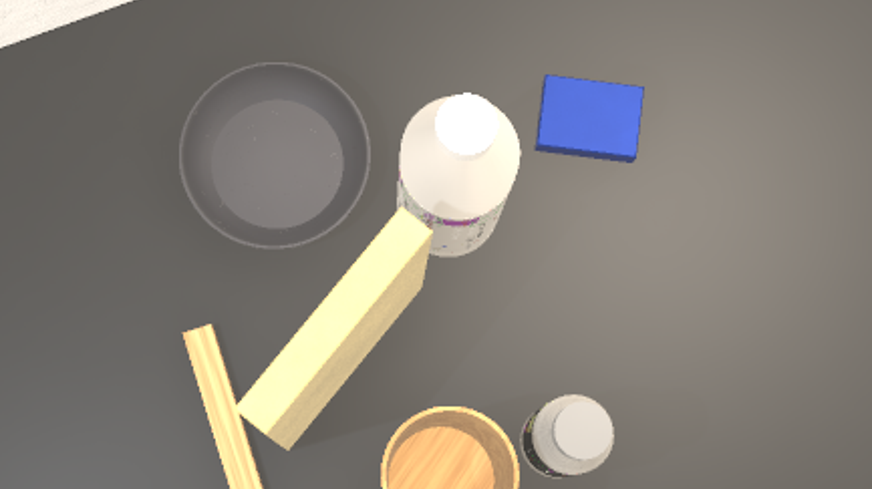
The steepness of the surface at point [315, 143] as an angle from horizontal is 0 deg.
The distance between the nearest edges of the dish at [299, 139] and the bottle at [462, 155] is 1.9 cm.
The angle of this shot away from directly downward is 12 deg.
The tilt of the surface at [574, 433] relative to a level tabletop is 0 deg.
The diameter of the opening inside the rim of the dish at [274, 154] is 11.1 cm.
